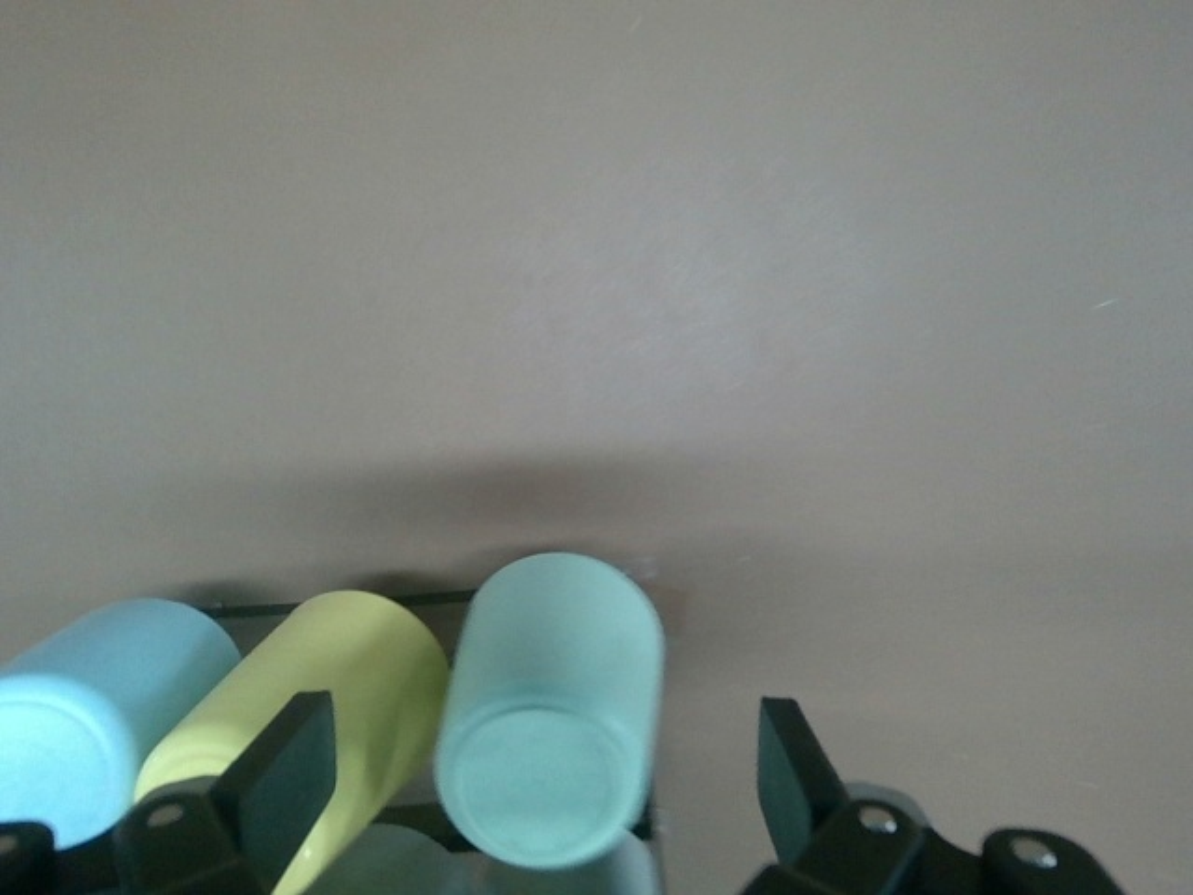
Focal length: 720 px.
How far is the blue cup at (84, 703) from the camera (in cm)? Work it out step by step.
True size ~ 4.7 cm
Edges: (21, 656), (148, 750)
Size in the image = sqrt((148 - 21)**2 + (750 - 656)**2) = 158 px
Depth = focal length * true size / size in the image = 720 * 4.7 / 158 = 21.4 cm
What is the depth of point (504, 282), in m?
0.331
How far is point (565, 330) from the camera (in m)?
0.333
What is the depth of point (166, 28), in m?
0.318
